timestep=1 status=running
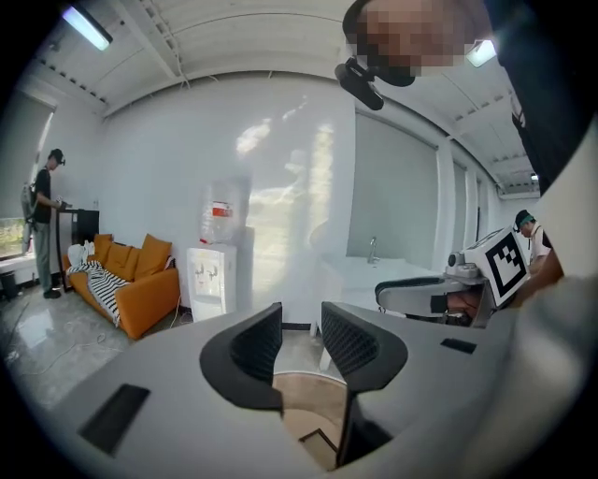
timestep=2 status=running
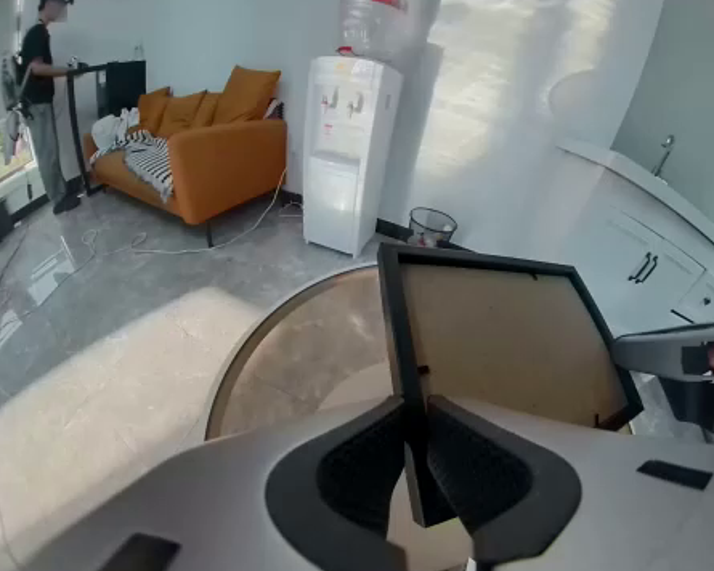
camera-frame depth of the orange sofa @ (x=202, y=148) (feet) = 3
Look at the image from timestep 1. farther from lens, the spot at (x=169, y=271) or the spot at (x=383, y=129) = spot at (x=383, y=129)
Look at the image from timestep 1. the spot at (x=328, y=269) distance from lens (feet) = 3
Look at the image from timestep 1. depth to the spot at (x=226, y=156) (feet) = 4
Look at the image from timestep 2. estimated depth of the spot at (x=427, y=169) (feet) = 4
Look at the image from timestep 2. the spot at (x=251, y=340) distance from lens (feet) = 1
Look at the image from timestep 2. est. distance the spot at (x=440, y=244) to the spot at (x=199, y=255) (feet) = 4
